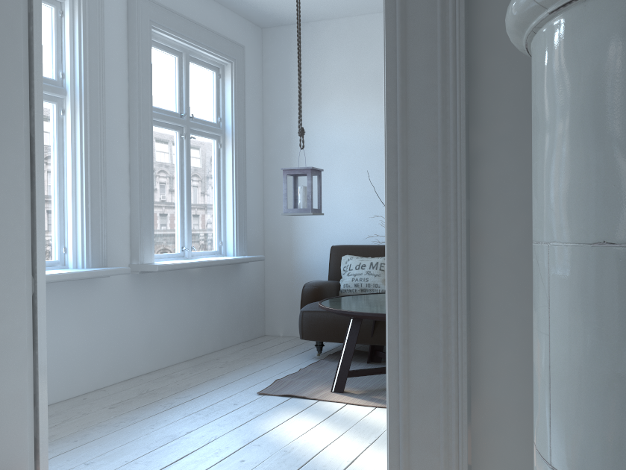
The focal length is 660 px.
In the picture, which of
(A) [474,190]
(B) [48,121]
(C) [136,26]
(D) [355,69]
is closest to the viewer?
(A) [474,190]

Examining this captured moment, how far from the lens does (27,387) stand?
7.21 ft

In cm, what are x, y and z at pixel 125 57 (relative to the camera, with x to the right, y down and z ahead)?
(-122, -116, 437)

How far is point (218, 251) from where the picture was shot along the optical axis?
18.0 feet

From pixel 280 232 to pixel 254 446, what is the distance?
3207 millimetres

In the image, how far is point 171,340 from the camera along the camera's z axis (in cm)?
480

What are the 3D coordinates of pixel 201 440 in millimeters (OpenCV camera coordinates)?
(-515, 948, 3068)

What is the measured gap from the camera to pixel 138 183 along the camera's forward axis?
14.3 feet

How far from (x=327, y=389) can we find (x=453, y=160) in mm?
2837

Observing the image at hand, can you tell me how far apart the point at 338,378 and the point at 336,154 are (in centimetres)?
244

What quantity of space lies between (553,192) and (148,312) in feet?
13.0

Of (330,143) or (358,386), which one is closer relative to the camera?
(358,386)

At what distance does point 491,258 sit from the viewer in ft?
4.53

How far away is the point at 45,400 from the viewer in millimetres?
2245

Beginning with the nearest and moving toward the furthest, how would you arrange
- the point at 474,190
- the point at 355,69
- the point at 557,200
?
the point at 557,200 → the point at 474,190 → the point at 355,69

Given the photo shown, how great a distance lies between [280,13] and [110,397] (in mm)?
3458

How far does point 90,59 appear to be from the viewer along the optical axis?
3.98 meters

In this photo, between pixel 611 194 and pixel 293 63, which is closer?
pixel 611 194

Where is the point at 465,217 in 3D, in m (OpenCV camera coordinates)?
(0.31, -0.04, 1.34)

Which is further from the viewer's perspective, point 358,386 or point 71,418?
point 358,386

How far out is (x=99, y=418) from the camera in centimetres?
347

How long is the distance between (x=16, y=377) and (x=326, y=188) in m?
3.95

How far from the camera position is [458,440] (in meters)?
1.36
